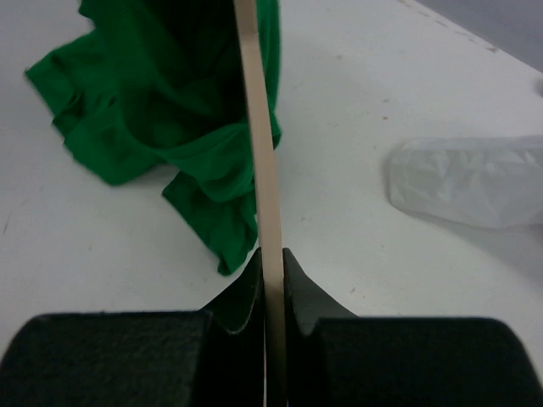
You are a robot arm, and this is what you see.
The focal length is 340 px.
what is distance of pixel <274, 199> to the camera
approx. 10.9 cm

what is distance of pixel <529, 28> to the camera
approx. 48.8 cm

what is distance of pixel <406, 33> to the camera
approx. 49.6 cm

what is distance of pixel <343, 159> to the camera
approx. 43.4 cm

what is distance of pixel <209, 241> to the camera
approx. 37.8 cm

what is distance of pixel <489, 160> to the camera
approx. 30.5 cm

